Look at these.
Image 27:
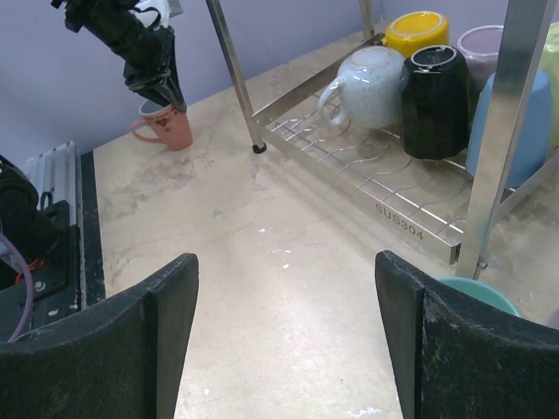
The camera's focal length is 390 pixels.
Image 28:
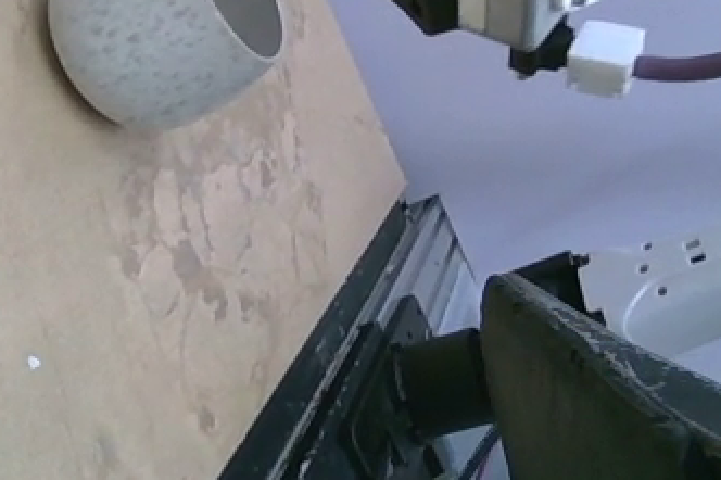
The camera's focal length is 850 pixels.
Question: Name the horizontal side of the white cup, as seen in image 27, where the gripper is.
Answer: left

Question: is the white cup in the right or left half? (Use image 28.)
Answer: left

